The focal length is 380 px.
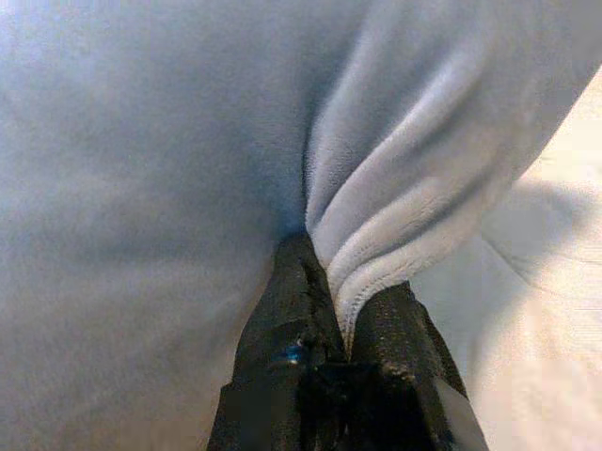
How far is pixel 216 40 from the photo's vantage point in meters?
0.07

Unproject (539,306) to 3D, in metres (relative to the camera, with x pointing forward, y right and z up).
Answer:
(0.222, 0.140, -0.050)

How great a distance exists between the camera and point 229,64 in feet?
0.25

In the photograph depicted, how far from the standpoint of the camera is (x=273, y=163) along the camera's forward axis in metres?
0.09

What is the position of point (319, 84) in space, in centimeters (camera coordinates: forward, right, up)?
(7.9, 0.4, 2.9)

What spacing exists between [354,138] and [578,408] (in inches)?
8.50

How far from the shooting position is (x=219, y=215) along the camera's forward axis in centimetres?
8.9

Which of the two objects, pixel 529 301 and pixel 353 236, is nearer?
pixel 353 236

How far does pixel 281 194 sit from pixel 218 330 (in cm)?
3.6

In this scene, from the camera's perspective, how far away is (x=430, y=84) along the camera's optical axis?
0.08 metres

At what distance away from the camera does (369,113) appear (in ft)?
0.26

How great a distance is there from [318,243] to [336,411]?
3.6cm

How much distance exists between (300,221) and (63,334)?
2.19 inches

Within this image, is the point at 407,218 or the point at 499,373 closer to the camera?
the point at 407,218

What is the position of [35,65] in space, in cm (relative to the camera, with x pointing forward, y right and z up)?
(7.5, -5.2, 3.1)

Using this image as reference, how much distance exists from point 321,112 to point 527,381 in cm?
21.1

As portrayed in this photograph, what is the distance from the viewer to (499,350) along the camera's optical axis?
21.5 centimetres

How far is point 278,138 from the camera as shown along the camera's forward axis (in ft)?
0.27

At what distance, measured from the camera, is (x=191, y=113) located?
0.257 feet

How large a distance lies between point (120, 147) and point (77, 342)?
4.0 cm

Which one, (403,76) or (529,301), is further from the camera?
(529,301)
